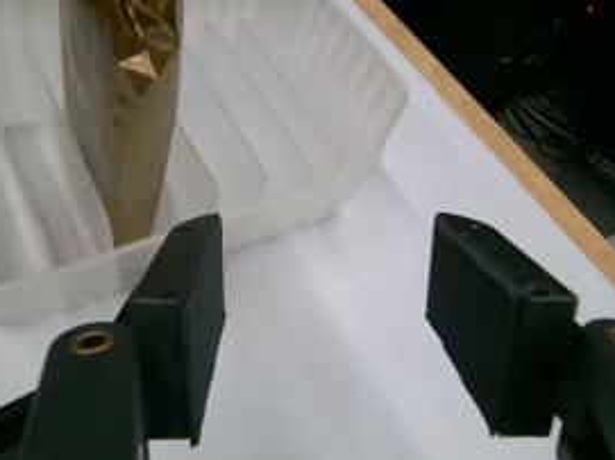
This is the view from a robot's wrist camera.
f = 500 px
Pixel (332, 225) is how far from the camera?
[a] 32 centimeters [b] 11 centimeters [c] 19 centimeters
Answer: a
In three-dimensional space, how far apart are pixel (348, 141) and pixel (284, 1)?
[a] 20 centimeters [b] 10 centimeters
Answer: b
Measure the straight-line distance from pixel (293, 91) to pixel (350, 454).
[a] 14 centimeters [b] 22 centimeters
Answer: b
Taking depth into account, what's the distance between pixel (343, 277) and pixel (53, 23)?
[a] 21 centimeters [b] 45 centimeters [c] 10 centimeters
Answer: a
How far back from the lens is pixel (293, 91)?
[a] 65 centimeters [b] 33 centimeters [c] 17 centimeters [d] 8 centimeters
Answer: b
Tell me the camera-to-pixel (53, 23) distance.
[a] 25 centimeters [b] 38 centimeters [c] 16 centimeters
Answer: a
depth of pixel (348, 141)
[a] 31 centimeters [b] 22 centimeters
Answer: a
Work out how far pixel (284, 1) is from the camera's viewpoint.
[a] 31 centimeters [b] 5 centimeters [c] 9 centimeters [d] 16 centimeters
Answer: a
